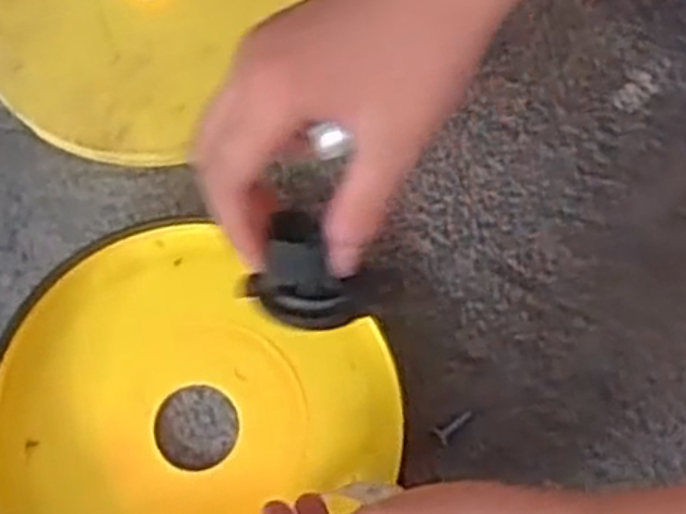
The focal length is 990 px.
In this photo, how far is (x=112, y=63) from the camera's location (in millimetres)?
391

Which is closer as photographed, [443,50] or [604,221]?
[443,50]

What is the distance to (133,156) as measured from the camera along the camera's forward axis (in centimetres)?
38.0

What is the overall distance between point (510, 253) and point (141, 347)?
14.5 centimetres

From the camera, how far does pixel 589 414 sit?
36.7cm

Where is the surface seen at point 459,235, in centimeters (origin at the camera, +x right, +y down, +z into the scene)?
(4.5, -0.9, 38.2)

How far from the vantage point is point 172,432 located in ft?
1.198

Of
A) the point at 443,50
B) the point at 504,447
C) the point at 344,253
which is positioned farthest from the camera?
the point at 504,447

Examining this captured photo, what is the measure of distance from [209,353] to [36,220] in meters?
0.088

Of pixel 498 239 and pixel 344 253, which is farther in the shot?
pixel 498 239

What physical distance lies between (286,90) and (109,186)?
14.2 centimetres

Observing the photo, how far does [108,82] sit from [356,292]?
0.490 ft

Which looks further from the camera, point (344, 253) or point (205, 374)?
point (205, 374)

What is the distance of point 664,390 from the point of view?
36.9 cm

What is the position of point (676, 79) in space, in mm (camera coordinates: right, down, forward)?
(134, -72, 397)

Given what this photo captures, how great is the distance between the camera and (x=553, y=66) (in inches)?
15.64

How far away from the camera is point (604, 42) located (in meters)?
0.399

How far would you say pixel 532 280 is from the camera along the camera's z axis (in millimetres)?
378

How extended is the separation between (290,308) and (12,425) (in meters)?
0.127

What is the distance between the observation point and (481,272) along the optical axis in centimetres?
37.8

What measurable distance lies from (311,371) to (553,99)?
0.478ft

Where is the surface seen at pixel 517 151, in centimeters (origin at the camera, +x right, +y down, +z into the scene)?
(6.9, -4.2, 39.0)

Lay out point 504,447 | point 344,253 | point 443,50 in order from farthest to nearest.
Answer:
point 504,447, point 344,253, point 443,50
